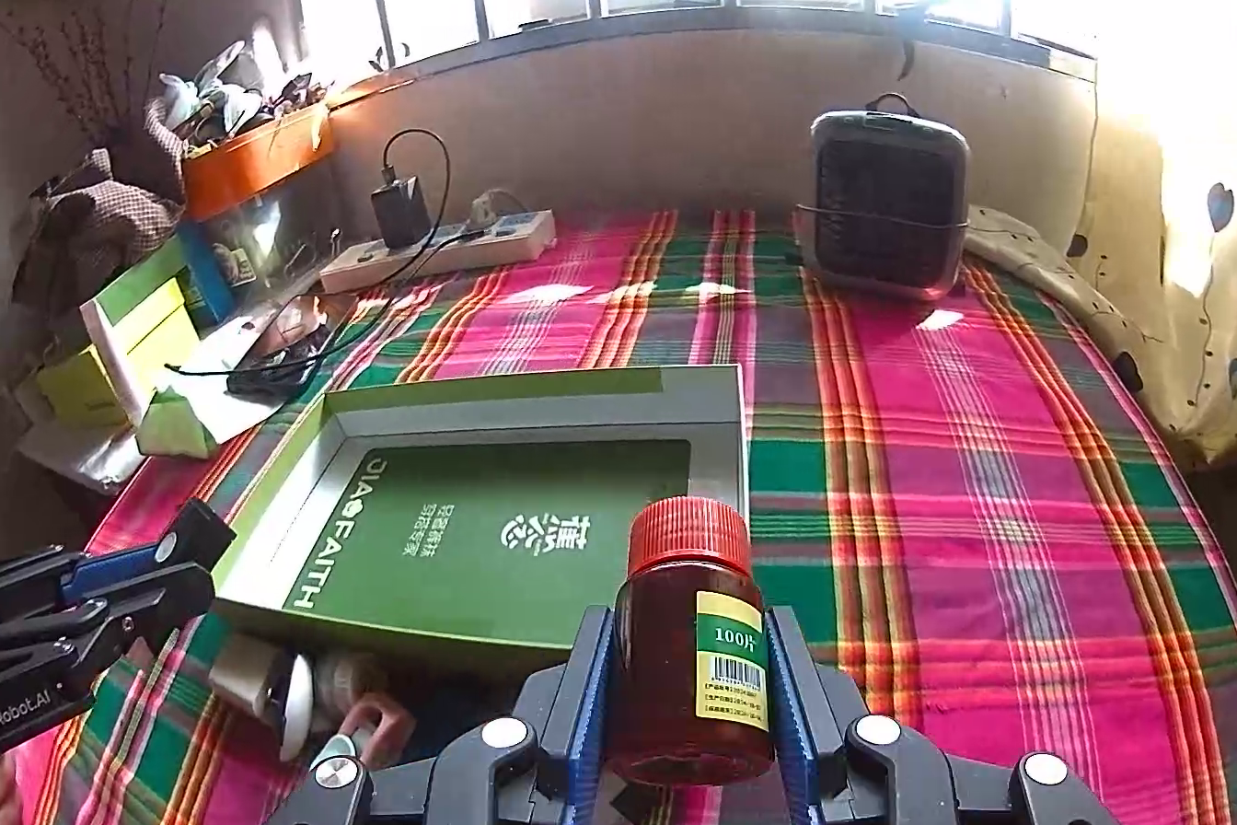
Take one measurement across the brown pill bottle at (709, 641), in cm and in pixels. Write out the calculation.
Actual size: about 2.8 cm
Edges: (616, 641), (766, 641)
Size in pixels = 766 - 616 = 150 px
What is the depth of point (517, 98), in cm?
50.8
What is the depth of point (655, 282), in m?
0.415
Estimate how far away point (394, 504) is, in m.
0.263
